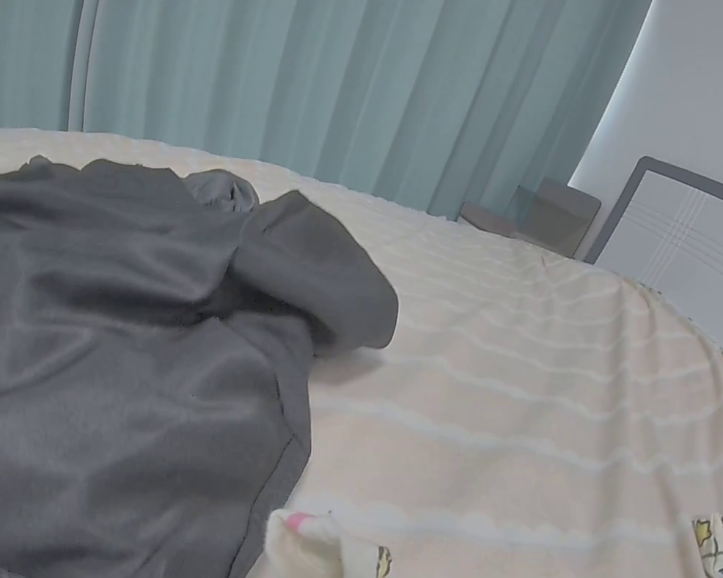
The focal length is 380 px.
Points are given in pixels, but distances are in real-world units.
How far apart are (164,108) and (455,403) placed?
126.0cm

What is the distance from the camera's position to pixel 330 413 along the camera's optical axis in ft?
0.716

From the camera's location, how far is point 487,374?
1.104ft

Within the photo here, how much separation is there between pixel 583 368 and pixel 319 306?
1.272 feet

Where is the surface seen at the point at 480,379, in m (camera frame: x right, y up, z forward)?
(0.107, -0.076, 0.324)

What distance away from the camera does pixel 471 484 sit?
0.202m

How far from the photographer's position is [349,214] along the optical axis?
734 mm

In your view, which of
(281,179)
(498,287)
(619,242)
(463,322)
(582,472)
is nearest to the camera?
(582,472)

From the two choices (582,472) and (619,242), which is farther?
(619,242)

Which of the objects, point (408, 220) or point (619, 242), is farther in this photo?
point (619, 242)

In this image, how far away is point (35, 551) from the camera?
5.5 cm

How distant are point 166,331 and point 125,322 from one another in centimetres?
1.7

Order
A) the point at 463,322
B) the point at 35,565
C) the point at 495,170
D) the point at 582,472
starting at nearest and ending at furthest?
the point at 35,565
the point at 582,472
the point at 463,322
the point at 495,170

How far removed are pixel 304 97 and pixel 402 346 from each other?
3.584ft

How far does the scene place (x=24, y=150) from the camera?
59.3cm

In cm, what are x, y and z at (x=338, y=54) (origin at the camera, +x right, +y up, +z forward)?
(-5.9, 73.3, 113.4)

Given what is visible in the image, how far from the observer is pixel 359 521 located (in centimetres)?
15.5

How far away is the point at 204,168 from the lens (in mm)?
731

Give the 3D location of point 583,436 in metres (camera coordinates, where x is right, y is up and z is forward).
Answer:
(0.202, -0.121, 0.295)

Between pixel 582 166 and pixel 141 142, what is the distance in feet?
4.818

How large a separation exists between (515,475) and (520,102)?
1449mm

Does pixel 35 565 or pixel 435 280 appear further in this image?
pixel 435 280

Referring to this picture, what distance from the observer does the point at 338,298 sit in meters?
0.205
